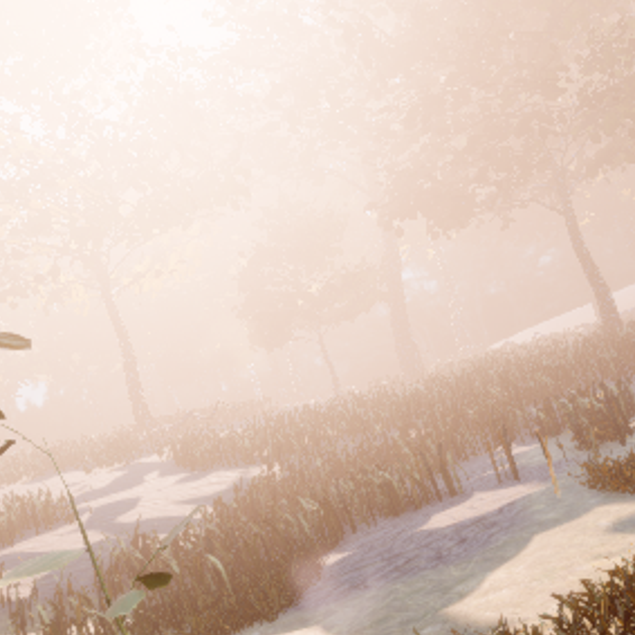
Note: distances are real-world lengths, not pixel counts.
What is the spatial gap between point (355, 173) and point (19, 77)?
86.8 ft

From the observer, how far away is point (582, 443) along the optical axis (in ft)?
52.5

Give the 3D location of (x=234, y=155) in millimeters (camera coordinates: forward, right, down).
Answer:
(39021, -4407, -7831)

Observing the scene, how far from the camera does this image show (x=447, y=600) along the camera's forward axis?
27.1ft

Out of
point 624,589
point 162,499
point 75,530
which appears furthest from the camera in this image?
point 162,499

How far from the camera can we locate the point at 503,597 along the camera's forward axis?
7.70 meters

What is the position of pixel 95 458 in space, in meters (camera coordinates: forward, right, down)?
(34.23, -11.03, 7.13)

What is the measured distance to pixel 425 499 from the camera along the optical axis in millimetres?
15699

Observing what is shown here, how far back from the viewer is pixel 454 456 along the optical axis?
2239 cm

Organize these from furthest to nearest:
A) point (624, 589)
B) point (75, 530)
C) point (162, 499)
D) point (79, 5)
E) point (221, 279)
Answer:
point (221, 279), point (79, 5), point (162, 499), point (75, 530), point (624, 589)

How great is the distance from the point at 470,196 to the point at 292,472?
21.5 meters

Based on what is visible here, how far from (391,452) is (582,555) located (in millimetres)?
14601

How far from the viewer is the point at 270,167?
49376 millimetres

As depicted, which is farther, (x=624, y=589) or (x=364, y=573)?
(x=364, y=573)

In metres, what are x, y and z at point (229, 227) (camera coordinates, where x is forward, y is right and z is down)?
(73.99, -8.92, -8.13)

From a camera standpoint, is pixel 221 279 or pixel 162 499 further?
pixel 221 279

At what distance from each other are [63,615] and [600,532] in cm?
1045

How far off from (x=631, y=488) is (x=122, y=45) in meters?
40.5

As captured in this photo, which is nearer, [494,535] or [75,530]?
[494,535]

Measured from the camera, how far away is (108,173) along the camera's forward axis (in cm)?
3903

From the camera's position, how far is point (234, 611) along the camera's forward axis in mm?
10839

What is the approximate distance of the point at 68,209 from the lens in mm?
35977

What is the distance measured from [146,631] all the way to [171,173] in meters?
32.2
